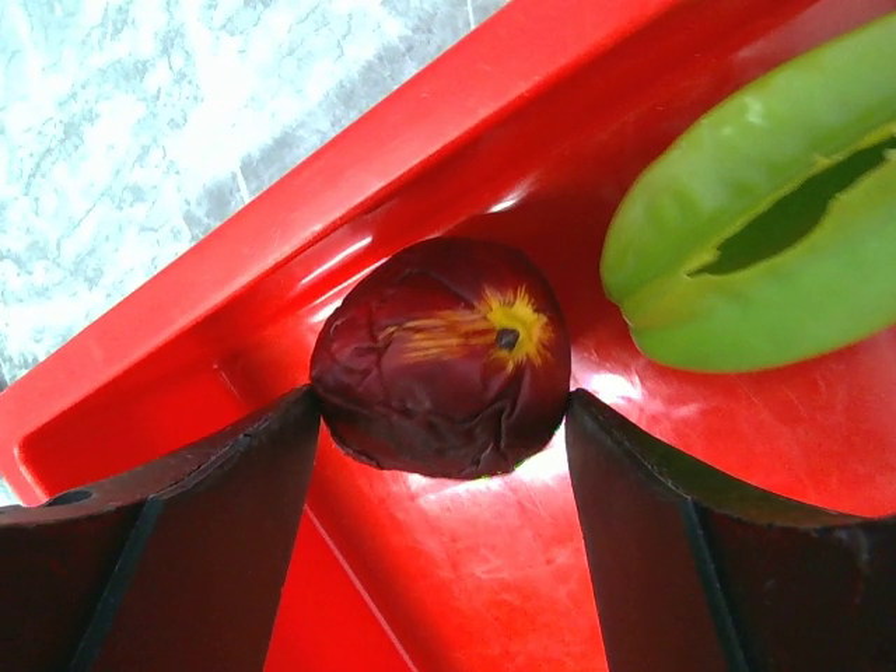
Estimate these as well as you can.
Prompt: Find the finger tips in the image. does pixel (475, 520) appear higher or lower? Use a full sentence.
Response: Pixel (475, 520) is lower in the image.

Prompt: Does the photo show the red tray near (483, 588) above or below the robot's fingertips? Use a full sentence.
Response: In the photo, the red tray near (483, 588) is below the robot's fingertips.

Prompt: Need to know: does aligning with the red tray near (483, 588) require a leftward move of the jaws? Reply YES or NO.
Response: NO

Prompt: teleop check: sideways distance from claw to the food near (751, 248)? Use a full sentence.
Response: Centering the tool tip on the food near (751, 248) calls for a sideways translation of 2.4 inches right.

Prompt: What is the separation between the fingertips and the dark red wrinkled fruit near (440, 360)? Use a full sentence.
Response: The gap between the jaw tips and the dark red wrinkled fruit near (440, 360) is about 1.3 inches.

